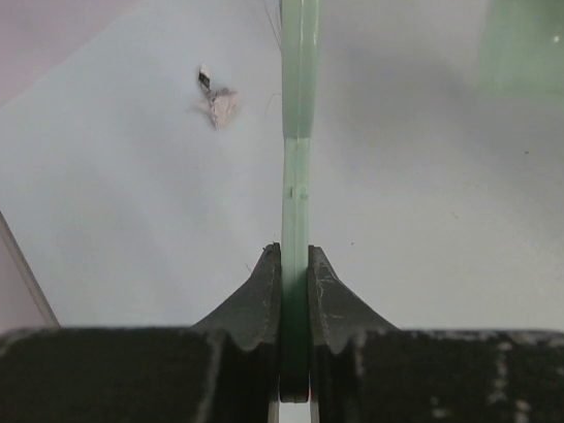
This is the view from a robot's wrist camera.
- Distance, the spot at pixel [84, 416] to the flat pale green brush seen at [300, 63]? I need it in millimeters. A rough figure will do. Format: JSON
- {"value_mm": 100}
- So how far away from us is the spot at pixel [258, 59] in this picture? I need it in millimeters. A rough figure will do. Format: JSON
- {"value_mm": 496}
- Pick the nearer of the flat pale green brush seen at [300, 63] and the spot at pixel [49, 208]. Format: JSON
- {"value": "flat pale green brush seen at [300, 63]"}
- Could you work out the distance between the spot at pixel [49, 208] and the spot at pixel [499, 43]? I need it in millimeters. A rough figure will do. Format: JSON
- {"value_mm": 536}
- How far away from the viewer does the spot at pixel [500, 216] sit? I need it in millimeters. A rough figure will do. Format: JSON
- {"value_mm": 427}
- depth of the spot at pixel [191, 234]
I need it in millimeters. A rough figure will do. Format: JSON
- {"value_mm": 495}
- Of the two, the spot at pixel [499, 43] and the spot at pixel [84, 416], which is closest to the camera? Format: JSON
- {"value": "spot at pixel [84, 416]"}
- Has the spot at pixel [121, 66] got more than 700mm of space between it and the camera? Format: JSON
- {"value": false}
